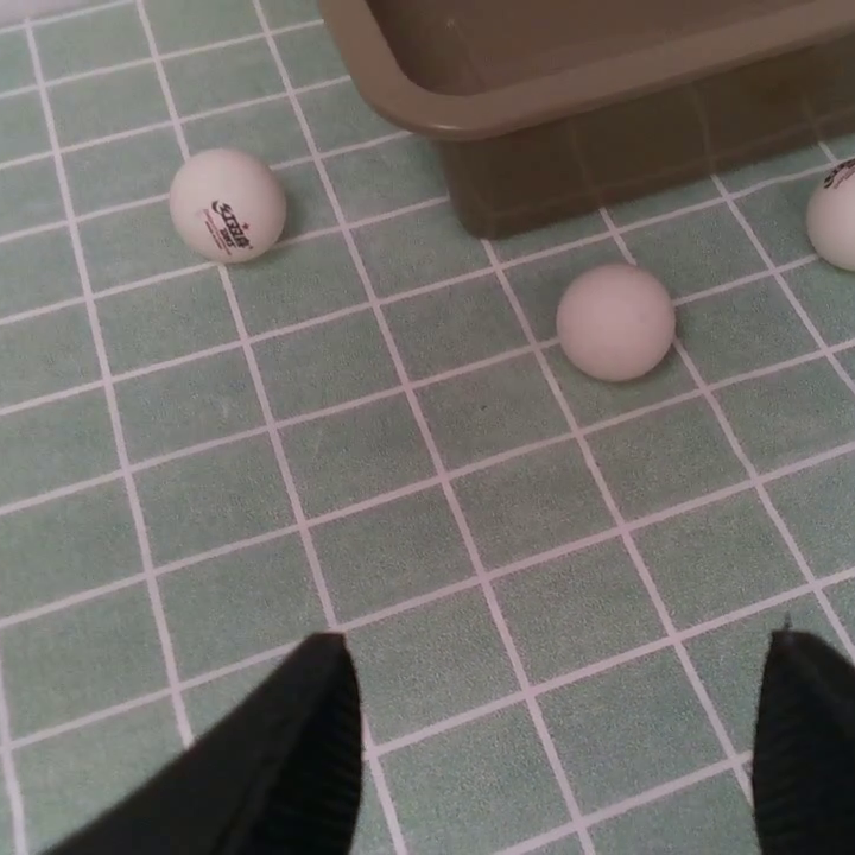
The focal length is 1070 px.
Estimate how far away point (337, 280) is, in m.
0.396
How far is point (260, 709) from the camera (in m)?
0.096
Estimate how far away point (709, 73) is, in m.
0.328
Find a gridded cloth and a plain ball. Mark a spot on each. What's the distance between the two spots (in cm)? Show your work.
Gridded cloth: at (143, 461), depth ≈ 35.6 cm
Plain ball: at (618, 322), depth ≈ 34.9 cm
Offset across the image ≈ 16.3 cm
Depth offset = 35.6 - 34.9 = 0.7 cm
Straight-line distance = √(offset across the image² + depth offset²) = √(16.3² + 0.7²) = 16.3 cm
